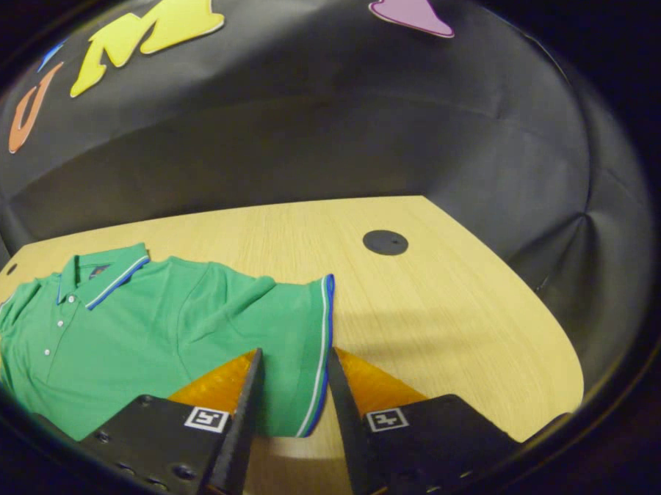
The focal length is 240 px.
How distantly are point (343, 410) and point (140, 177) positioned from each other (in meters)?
0.430

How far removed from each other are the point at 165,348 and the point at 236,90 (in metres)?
0.349

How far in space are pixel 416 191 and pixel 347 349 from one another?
1.153 ft

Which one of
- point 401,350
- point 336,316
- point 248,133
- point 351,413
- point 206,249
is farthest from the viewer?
point 248,133

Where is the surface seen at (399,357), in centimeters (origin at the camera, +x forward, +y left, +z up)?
(14.1, -5.0, -8.5)

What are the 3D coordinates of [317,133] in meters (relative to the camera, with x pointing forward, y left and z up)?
(0.305, 0.013, 0.188)

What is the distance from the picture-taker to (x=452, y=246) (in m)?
0.263

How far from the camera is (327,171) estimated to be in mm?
355

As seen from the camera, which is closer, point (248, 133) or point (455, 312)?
point (455, 312)

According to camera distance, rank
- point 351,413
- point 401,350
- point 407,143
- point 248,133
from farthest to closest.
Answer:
point 407,143 > point 248,133 > point 401,350 > point 351,413

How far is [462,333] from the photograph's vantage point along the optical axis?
155mm

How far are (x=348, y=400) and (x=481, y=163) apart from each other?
1.458 feet

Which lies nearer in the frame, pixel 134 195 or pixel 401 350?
pixel 401 350

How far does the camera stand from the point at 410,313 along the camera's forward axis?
0.579 feet

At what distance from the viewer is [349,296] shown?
194 millimetres

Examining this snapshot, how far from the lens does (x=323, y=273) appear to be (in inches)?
8.61

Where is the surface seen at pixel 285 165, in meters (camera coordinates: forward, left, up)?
(0.333, 0.065, 0.141)

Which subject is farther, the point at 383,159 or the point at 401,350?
the point at 383,159

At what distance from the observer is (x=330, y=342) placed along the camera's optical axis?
0.151m

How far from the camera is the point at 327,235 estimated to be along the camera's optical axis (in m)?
0.280

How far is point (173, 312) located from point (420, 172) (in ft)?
1.376

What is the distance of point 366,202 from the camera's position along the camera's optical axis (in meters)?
0.369

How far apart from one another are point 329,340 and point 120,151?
424 mm
